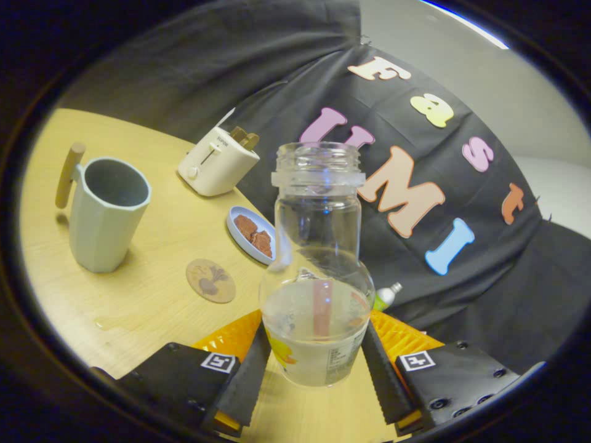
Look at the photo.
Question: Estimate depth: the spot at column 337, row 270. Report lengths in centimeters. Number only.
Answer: 9.0

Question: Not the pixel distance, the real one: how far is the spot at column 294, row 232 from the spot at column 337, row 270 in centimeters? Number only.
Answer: 2.8

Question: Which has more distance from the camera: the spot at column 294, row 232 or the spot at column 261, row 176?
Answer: spot at column 261, row 176

